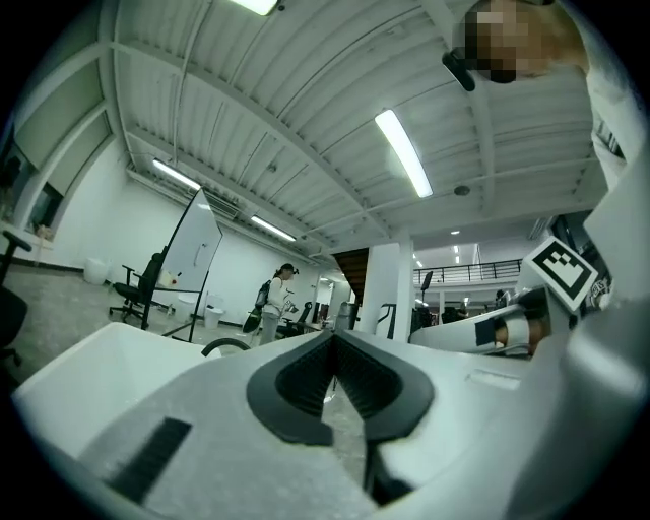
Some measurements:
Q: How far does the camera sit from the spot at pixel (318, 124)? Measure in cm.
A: ~146.8 cm
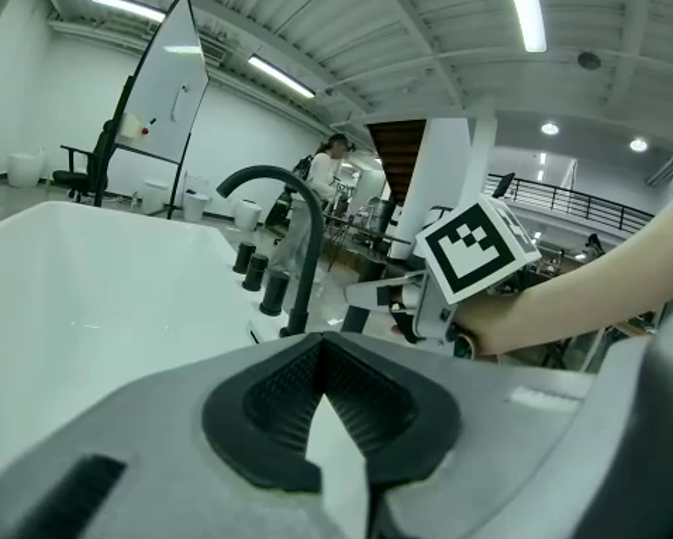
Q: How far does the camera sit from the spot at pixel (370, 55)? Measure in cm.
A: ~186.8 cm
